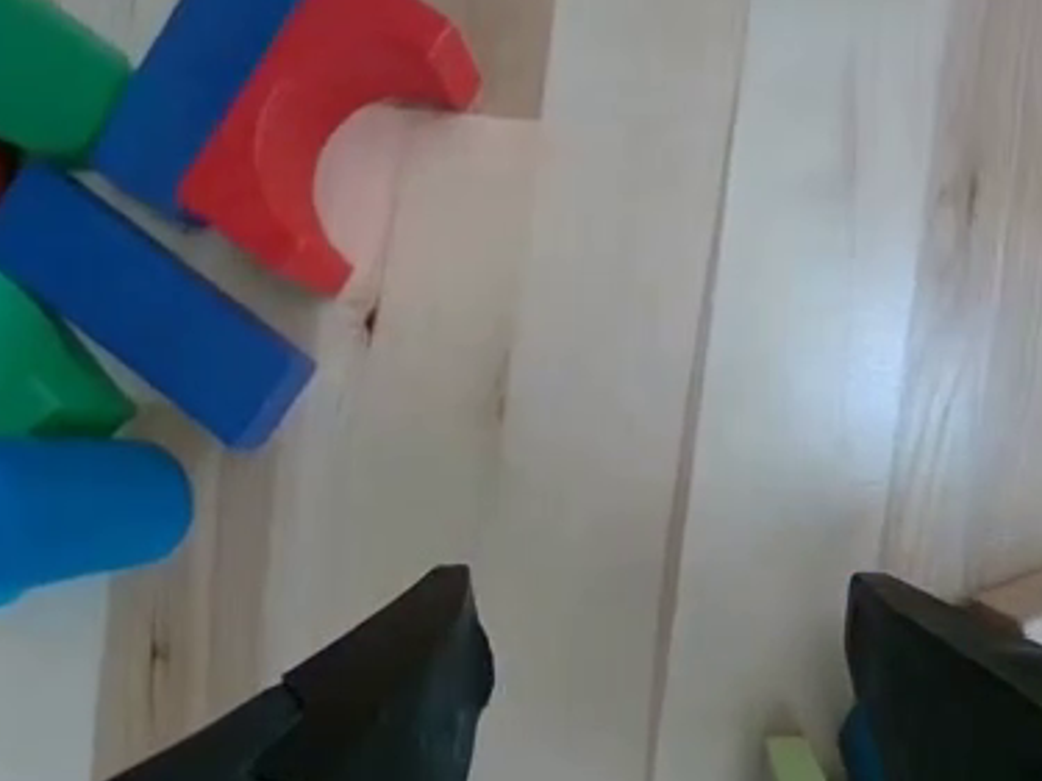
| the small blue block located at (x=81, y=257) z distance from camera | 19.6 cm |
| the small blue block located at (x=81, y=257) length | 7.7 cm |
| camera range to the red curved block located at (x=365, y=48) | 18.1 cm |
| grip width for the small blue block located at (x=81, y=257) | 2.5 cm |
